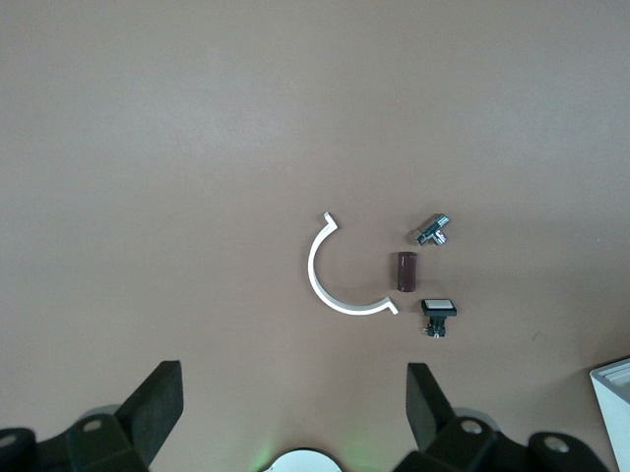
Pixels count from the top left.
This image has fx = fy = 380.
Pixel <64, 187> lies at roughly 62.5 cm from the camera.
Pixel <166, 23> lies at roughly 56.9 cm from the camera.
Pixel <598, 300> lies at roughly 62.5 cm from the camera.
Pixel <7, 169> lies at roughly 62.3 cm from the camera.
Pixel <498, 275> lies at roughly 62.4 cm from the camera.
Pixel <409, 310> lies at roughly 64.2 cm from the camera.
